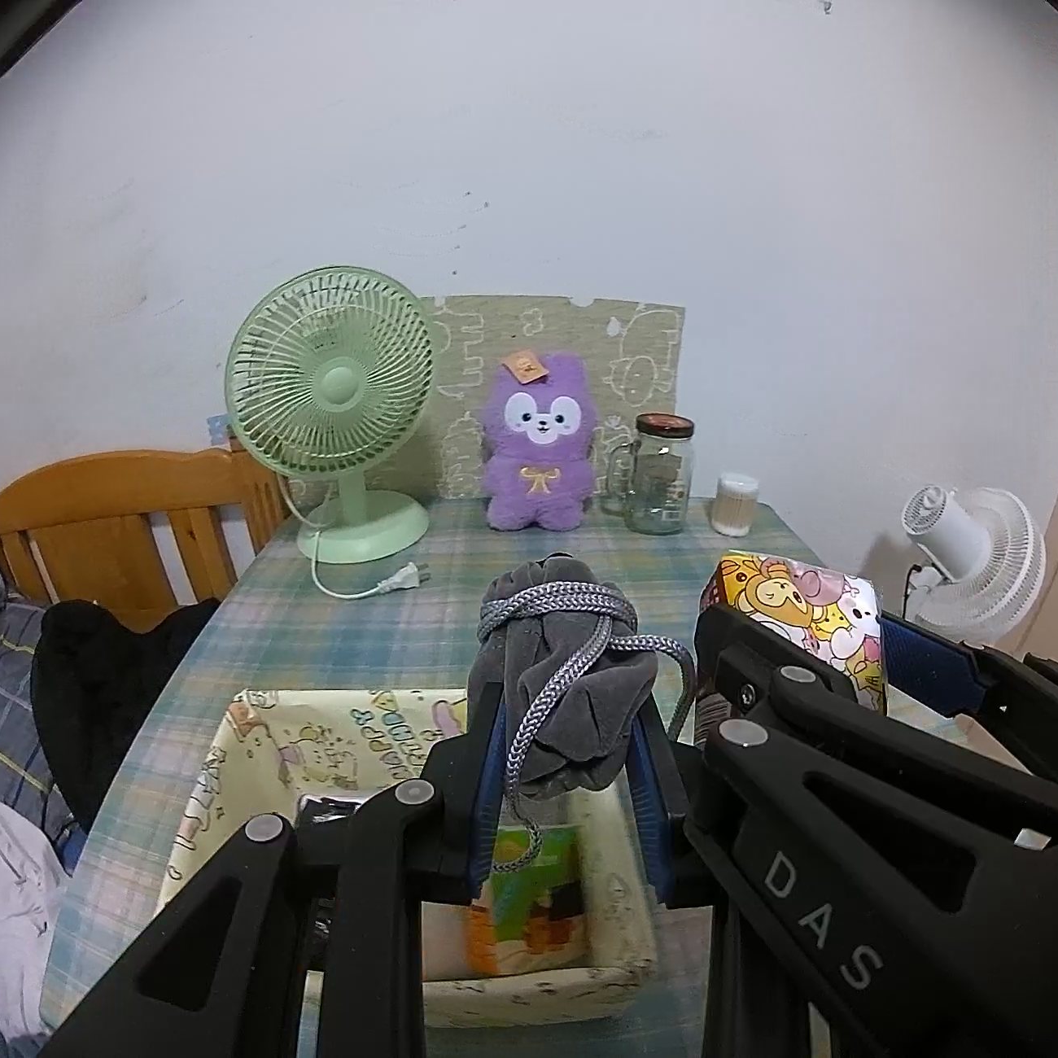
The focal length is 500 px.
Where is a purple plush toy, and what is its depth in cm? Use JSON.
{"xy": [538, 444], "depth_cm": 57.7}
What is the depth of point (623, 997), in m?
0.132
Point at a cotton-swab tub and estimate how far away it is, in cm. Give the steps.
Position in the image: (735, 505)
Edge pixels: (726, 535), (741, 473)
Size in the image = sqrt((741 - 726)^2 + (535 - 473)^2) = 64 px
True size: about 8.4 cm
Distance = focal length * true size / size in the image = 500 * 8.4 / 64 = 65.6 cm
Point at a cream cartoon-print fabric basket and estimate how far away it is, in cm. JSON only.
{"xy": [273, 758], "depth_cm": 23.8}
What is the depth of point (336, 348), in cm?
39.8
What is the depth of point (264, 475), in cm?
60.5
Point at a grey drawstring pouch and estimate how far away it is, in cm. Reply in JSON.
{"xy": [566, 676], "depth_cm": 10.3}
